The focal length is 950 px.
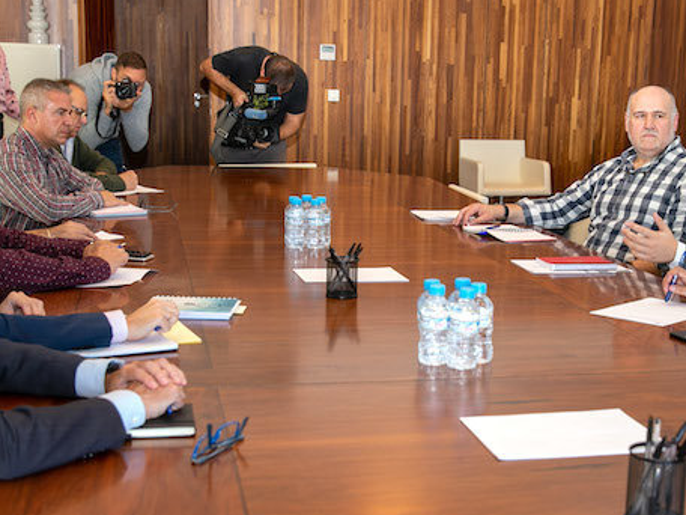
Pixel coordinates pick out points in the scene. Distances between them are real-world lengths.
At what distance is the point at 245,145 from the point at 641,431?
487 cm

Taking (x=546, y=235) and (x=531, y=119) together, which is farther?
(x=531, y=119)

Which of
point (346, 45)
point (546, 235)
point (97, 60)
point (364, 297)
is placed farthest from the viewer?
point (346, 45)

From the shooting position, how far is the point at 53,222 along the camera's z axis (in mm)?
3898

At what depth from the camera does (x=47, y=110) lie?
3.91 m

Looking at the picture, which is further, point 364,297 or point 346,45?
point 346,45

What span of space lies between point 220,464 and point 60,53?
22.6 feet

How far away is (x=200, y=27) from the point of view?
10.1 metres

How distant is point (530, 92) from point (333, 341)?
22.9ft

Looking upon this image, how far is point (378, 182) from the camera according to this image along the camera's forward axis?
551 cm

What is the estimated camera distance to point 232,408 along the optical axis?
1788mm

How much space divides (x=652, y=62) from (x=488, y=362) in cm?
751

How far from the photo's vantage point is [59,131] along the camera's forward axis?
400 cm

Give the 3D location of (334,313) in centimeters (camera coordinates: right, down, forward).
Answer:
(-2, 15, 250)

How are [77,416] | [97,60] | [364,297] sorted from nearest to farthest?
[77,416]
[364,297]
[97,60]

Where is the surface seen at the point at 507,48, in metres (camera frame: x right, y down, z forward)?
(1.52, -1.93, 8.64)

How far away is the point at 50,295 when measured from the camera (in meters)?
2.67

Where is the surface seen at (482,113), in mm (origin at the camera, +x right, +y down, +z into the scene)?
(1300, -1342, 8753)

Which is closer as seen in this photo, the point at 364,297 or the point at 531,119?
the point at 364,297

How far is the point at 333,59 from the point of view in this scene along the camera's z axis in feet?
27.5

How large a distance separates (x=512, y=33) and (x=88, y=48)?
3.78m

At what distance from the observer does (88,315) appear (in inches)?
84.6

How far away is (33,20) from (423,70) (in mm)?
3336
